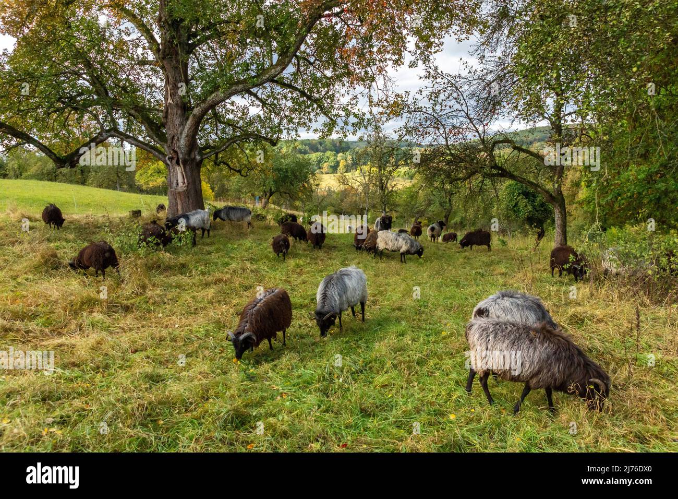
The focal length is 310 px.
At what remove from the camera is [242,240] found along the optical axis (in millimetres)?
14500

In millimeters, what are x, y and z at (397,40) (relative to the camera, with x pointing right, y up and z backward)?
(2056, 7386, -10883)

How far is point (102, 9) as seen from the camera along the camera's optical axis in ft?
43.8

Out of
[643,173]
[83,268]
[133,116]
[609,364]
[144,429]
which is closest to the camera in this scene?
[144,429]

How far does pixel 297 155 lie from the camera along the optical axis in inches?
1502

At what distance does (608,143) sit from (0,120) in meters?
20.3

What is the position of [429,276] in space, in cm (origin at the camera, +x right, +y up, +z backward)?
(327, -99, -1112)

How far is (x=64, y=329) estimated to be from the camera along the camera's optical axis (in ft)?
19.7

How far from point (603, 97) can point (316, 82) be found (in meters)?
11.3

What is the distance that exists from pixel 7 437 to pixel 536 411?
6217mm

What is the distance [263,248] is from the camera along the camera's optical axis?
13.5 metres

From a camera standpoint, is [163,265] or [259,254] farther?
[259,254]

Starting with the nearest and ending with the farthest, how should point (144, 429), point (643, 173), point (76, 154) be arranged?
point (144, 429), point (643, 173), point (76, 154)

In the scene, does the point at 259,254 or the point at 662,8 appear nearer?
the point at 662,8

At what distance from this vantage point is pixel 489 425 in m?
3.89

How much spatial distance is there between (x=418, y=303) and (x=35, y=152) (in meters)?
17.0

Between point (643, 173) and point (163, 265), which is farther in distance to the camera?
point (163, 265)

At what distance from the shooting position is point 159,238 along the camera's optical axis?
37.8 feet

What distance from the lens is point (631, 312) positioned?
21.1ft

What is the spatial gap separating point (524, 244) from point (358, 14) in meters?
15.6

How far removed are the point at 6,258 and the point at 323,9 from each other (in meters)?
13.3

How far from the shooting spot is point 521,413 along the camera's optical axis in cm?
410

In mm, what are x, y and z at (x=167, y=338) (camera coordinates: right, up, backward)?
(-3362, -1745, -6039)
